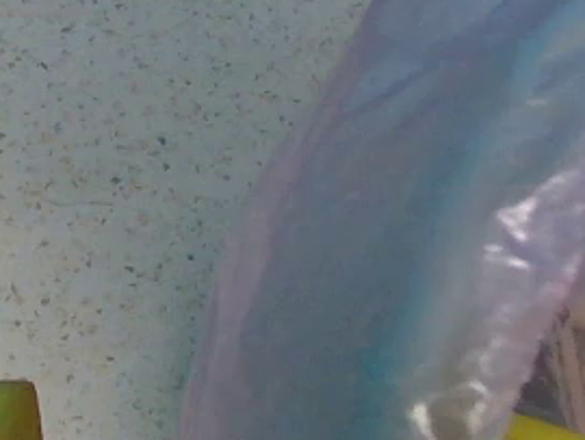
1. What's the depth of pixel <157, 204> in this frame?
About 35.2 centimetres
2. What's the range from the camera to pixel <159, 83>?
About 36.5 centimetres
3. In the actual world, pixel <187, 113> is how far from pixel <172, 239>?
About 5.6 centimetres
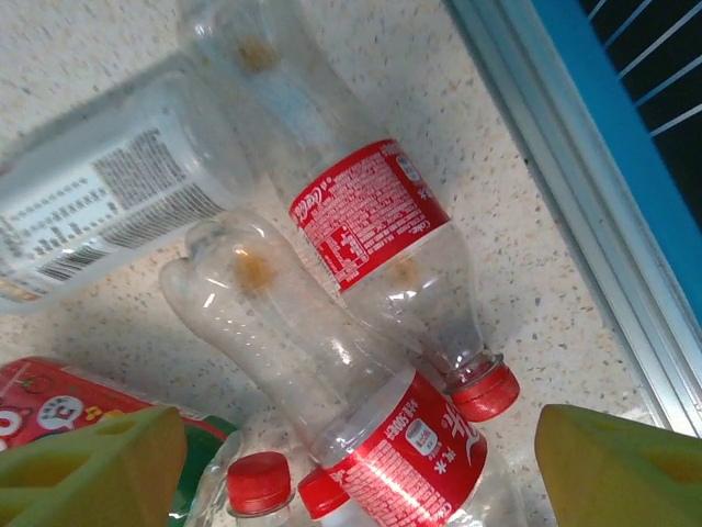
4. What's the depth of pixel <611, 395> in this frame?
About 22.3 centimetres
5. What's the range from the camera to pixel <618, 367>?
About 22.4 centimetres
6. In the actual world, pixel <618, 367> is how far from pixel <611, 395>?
About 1.5 centimetres
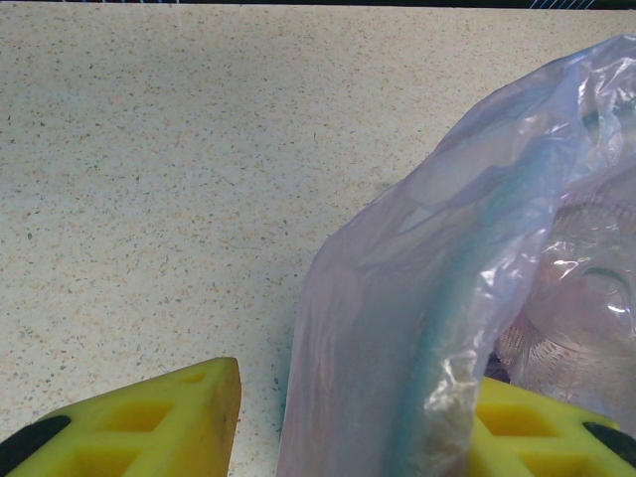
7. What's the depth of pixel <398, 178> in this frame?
About 41.0 centimetres
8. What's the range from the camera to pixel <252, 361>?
About 32.0 centimetres
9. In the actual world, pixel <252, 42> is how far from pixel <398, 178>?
About 21.9 centimetres
